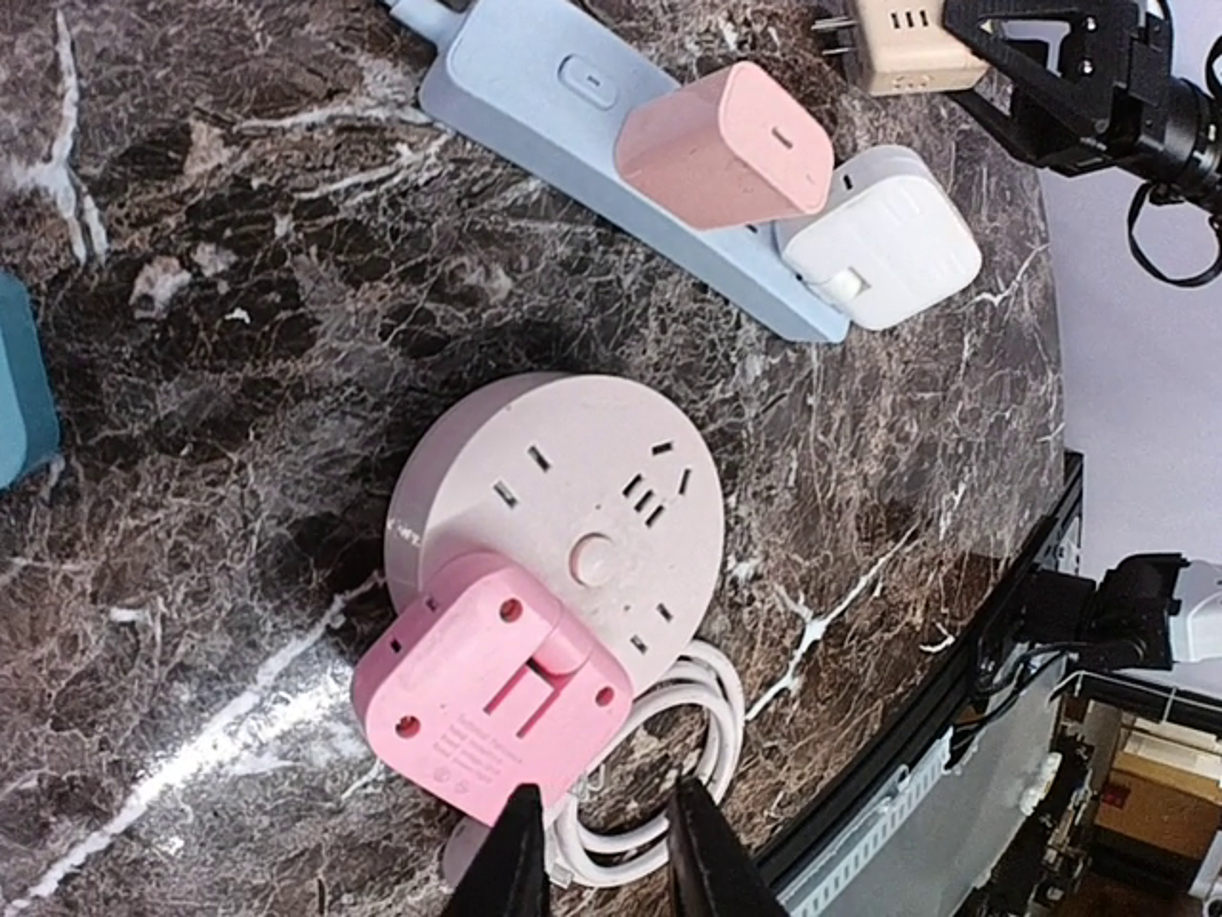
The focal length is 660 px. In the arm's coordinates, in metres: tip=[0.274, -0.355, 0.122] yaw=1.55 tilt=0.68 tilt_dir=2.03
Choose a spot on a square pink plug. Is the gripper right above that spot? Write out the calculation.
Square pink plug: pixel (487, 694)
Spot straight below the gripper: (457, 679)
Gap right in the image ≈ 0.007 m
Gap up in the image ≈ -0.006 m
Image right, in the arm's axes = (cos(yaw), sin(yaw)) = (cos(1.55), sin(1.55)) = (0.021, 1.000)
Image up, in the arm's axes = (-sin(yaw), cos(yaw)) = (-1.000, 0.021)
Move = gap right × image right + gap up × image up = 0.007 × (0.021, 1.000) + (-0.006) × (-1.000, 0.021) = (0.006, 0.007) m
Target = tip + move = (0.274, -0.355) + (0.006, 0.007) = (0.280, -0.348) m
Distance to move = √(0.006² + 0.007²) = 0.009 m
Lined up (within 0.02 m)? 0.009 < 0.02, so yes
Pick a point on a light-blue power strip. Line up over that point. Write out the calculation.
Light-blue power strip: pixel (556, 98)
Spot straight below the gripper: (457, 679)
Gap right in the image ≈ 0.038 m
Gap up in the image ≈ 0.141 m
Image right, in the arm's axes = (cos(yaw), sin(yaw)) = (cos(1.55), sin(1.55)) = (0.021, 1.000)
Image up, in the arm's axes = (-sin(yaw), cos(yaw)) = (-1.000, 0.021)
Move = gap right × image right + gap up × image up = 0.038 × (0.021, 1.000) + 0.141 × (-1.000, 0.021) = (-0.140, 0.041) m
Target = tip + move = (0.274, -0.355) + (-0.140, 0.041) = (0.134, -0.314) m
Distance to move = √((-0.140)² + 0.041²) = 0.146 m
Lined up before the move (within 0.02 m)? 0.146 ≥ 0.02, so no
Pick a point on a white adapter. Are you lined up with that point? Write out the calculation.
White adapter: pixel (879, 237)
Spot straight below the gripper: (457, 679)
Gap right in the image ≈ 0.134 m
Gap up in the image ≈ 0.110 m
Image right, in the arm's axes = (cos(yaw), sin(yaw)) = (cos(1.55), sin(1.55)) = (0.021, 1.000)
Image up, in the arm's axes = (-sin(yaw), cos(yaw)) = (-1.000, 0.021)
Move = gap right × image right + gap up × image up = 0.134 × (0.021, 1.000) + 0.110 × (-1.000, 0.021) = (-0.107, 0.136) m
Target = tip + move = (0.274, -0.355) + (-0.107, 0.136) = (0.167, -0.219) m
Distance to move = √((-0.107)² + 0.136²) = 0.173 m
Lined up (within 0.02 m)? 0.173 ≥ 0.02, so no
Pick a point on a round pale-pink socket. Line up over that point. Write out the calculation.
Round pale-pink socket: pixel (575, 480)
Spot straight below the gripper: (457, 679)
Gap right in the image ≈ 0.043 m
Gap up in the image ≈ 0.039 m
Image right, in the arm's axes = (cos(yaw), sin(yaw)) = (cos(1.55), sin(1.55)) = (0.021, 1.000)
Image up, in the arm's axes = (-sin(yaw), cos(yaw)) = (-1.000, 0.021)
Move = gap right × image right + gap up × image up = 0.043 × (0.021, 1.000) + 0.039 × (-1.000, 0.021) = (-0.038, 0.044) m
Target = tip + move = (0.274, -0.355) + (-0.038, 0.044) = (0.236, -0.311) m
Distance to move = √((-0.038)² + 0.044²) = 0.058 m
Lined up before the move (within 0.02 m)? 0.058 ≥ 0.02, so no
